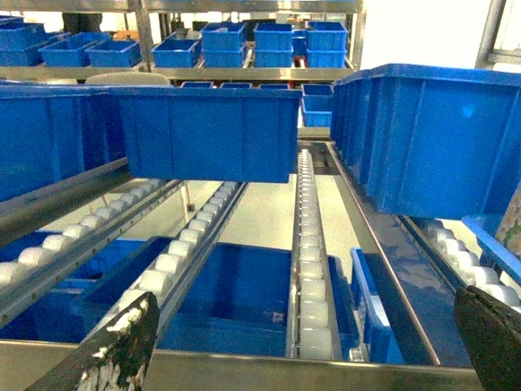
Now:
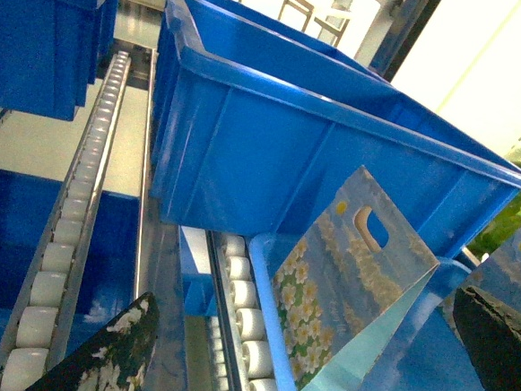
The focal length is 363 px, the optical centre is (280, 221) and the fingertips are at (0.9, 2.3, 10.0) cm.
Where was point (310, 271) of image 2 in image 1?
out of view
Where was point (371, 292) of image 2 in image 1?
out of view
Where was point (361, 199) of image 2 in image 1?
out of view
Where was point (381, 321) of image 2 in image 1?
out of view
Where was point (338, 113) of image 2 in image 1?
out of view
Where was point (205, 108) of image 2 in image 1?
[406, 104]
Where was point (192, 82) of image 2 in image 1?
[392, 88]
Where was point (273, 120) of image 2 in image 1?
[463, 102]
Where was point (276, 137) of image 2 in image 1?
[468, 117]
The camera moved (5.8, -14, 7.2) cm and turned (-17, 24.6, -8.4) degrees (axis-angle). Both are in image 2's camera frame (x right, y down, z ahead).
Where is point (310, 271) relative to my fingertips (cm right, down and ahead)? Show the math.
Match in image 1: out of view, so can't triangulate
Depth by eye: about 31.9 cm
Right of the camera = (x - centre x) * depth / focal length = (310 - 280) * 31.9 / 363 = 2.6 cm
Down from the camera = (y - centre y) * depth / focal length = (271 - 221) * 31.9 / 363 = 4.4 cm
From the fingertips = (right, down, depth) - fingertips = (2.6, 4.4, 31.9) - (0.9, 2.3, 10.0) = (1.7, 2.1, 21.9) cm
Between the fingers? no
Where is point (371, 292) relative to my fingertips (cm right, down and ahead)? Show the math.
Match in image 1: out of view, so can't triangulate
Depth by eye: about 24.9 cm
Right of the camera = (x - centre x) * depth / focal length = (371 - 280) * 24.9 / 363 = 6.2 cm
Down from the camera = (y - centre y) * depth / focal length = (292 - 221) * 24.9 / 363 = 4.9 cm
From the fingertips = (right, down, depth) - fingertips = (6.2, 4.9, 24.9) - (0.9, 2.3, 10.0) = (5.3, 2.6, 14.9) cm
Between the fingers? no
